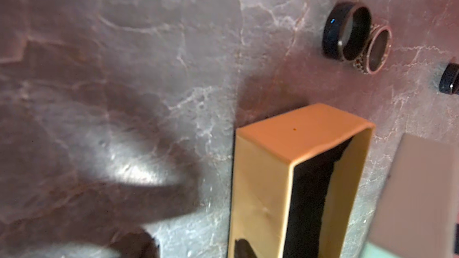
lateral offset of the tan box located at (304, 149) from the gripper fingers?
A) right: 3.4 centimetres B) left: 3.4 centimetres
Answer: A) right: 3.4 centimetres
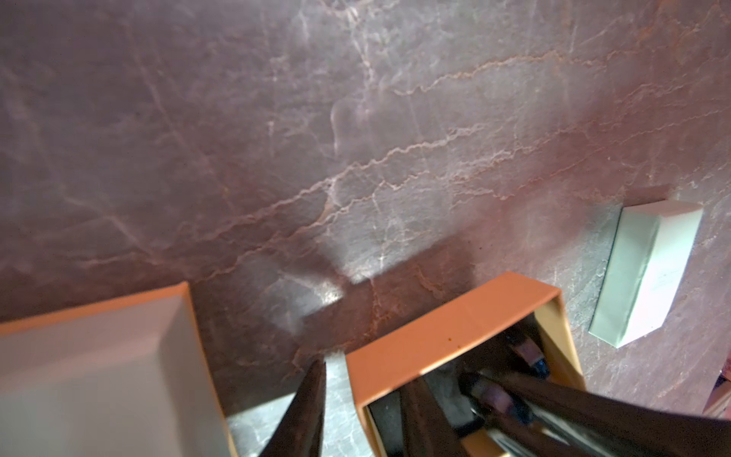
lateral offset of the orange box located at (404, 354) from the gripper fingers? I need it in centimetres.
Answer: right: 1.4 centimetres
